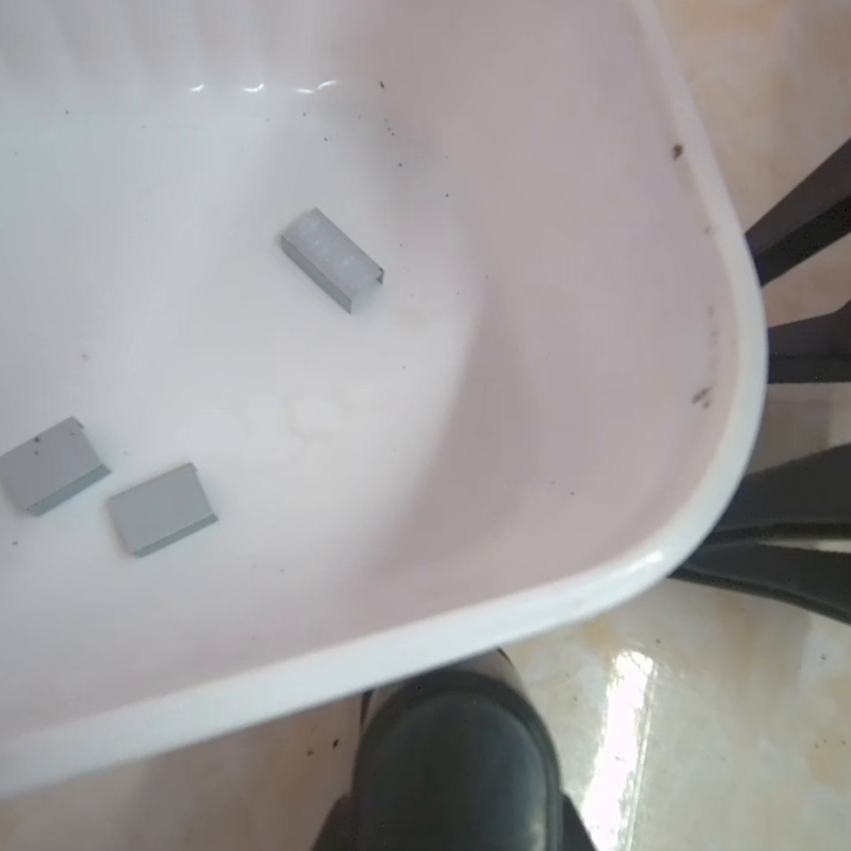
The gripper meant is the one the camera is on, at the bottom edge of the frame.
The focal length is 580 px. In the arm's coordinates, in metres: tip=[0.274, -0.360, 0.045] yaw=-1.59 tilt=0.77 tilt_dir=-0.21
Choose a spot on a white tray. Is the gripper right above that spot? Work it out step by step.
White tray: pixel (472, 456)
Spot straight below the gripper: (442, 830)
Error right in the picture ≈ 0.015 m
Error up in the picture ≈ 0.073 m
Picture right, in the arm's axes = (cos(yaw), sin(yaw)) = (cos(-1.59), sin(-1.59)) = (-0.019, -1.000)
Picture up, in the arm's axes = (-sin(yaw), cos(yaw)) = (1.000, -0.019)
Move = error right × picture right + error up × picture up = 0.015 × (-0.019, -1.000) + 0.073 × (1.000, -0.019) = (0.073, -0.016) m
Target = tip + move = (0.274, -0.360) + (0.073, -0.016) = (0.347, -0.376) m
Distance to move = √(0.073² + (-0.016)²) = 0.075 m
Lined up (within 0.02 m)? 0.075 ≥ 0.02, so no
